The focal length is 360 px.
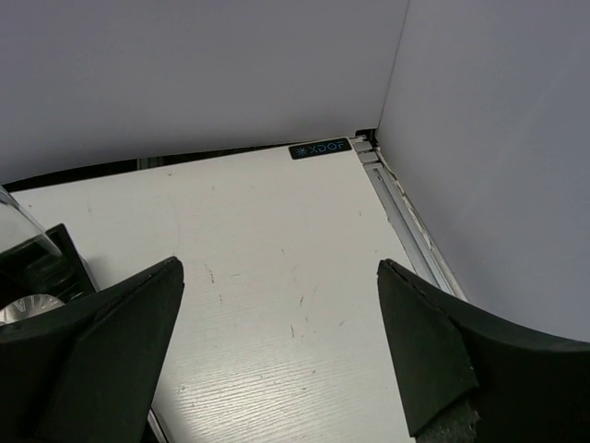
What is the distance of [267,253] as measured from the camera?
520mm

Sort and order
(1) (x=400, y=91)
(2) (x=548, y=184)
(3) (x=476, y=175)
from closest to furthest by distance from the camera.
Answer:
(2) (x=548, y=184) → (3) (x=476, y=175) → (1) (x=400, y=91)

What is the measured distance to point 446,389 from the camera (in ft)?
0.28

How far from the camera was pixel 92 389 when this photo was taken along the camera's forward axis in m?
0.08

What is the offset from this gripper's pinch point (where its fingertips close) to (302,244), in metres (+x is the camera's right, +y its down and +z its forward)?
(0.017, 0.008, 0.380)

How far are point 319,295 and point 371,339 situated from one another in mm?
86

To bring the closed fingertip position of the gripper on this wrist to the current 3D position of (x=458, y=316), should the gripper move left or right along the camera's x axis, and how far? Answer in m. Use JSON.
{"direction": "right", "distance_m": 0.046}

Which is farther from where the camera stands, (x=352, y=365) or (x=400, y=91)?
(x=400, y=91)

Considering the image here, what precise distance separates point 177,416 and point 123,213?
311 millimetres

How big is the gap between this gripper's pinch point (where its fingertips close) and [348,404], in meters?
0.33

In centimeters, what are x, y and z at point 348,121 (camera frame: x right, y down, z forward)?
(9.7, -19.0, 65.1)

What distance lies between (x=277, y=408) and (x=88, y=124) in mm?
501

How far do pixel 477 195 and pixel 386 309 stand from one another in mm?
383

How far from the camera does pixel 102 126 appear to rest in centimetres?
57.1

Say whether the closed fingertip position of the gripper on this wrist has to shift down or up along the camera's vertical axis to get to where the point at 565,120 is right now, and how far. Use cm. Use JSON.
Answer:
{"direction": "up", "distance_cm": 11.2}

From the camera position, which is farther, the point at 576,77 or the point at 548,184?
the point at 548,184

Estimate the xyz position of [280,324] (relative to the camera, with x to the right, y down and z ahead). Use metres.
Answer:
(-0.018, 0.124, 0.460)

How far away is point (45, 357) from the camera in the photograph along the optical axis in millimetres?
67

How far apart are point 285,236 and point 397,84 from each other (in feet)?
1.00

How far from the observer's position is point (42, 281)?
41.6 centimetres

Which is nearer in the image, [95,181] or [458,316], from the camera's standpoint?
[458,316]

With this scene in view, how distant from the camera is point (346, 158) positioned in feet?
2.07

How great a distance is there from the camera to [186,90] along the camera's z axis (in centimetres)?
54.6

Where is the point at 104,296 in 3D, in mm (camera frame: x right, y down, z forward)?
(-52, 19, 98)

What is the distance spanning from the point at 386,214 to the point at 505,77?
0.807ft

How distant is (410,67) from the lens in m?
0.53

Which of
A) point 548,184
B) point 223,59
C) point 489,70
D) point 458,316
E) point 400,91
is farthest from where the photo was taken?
point 400,91
